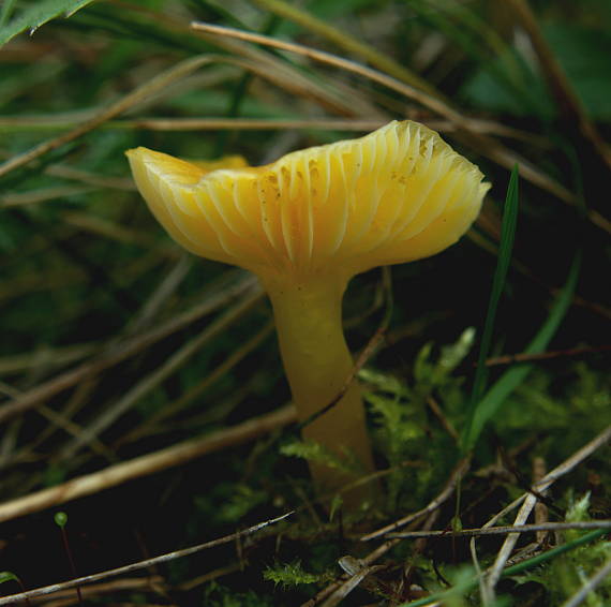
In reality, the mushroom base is 8 mm wide.
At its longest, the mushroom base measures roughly 28 mm.
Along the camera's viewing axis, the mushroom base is 114 mm out.
